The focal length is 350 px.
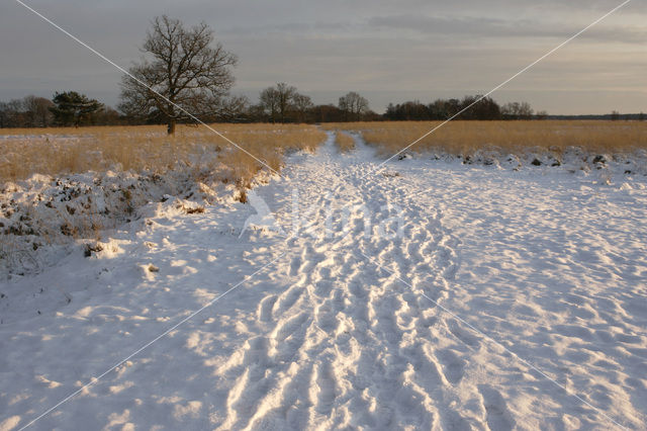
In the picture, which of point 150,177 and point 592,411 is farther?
point 150,177

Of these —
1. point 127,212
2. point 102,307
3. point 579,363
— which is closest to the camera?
point 579,363

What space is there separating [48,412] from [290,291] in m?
2.37

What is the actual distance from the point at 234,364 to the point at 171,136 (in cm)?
1661

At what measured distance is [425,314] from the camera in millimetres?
3730

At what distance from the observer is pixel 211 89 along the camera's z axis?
66.6ft

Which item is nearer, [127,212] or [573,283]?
[573,283]

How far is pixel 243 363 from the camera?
2.91 m

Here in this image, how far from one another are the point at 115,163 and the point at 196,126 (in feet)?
40.0

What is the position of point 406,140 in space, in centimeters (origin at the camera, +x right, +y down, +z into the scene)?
(512, -462, 2139)

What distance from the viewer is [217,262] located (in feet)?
16.4

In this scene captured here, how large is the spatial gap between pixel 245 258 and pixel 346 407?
3088mm

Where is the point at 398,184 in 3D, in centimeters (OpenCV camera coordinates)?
(247, -101, 1145)

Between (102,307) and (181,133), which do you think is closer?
(102,307)

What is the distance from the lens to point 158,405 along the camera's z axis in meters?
2.44

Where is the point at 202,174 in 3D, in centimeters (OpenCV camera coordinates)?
(-339, -115, 977)

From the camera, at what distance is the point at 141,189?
8.40m

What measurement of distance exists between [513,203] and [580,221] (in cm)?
183

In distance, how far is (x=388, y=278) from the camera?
14.9ft

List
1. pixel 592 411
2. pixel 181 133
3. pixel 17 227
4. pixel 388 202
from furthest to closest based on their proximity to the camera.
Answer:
1. pixel 181 133
2. pixel 388 202
3. pixel 17 227
4. pixel 592 411

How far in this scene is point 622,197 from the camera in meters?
9.03

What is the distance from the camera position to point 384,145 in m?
21.8

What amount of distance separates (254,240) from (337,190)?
496 centimetres
